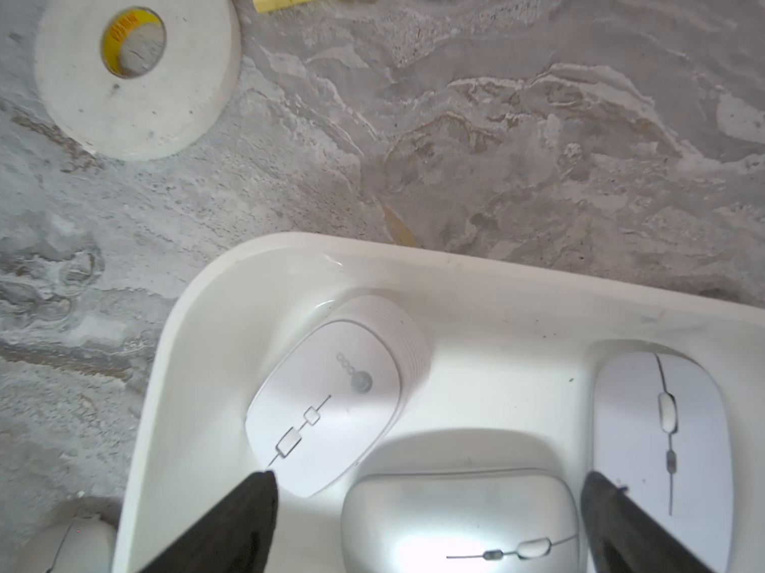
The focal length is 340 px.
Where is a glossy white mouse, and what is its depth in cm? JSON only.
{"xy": [332, 398], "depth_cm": 15.3}
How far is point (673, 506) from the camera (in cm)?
14.4
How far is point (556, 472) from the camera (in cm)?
16.8
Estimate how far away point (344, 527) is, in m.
0.167
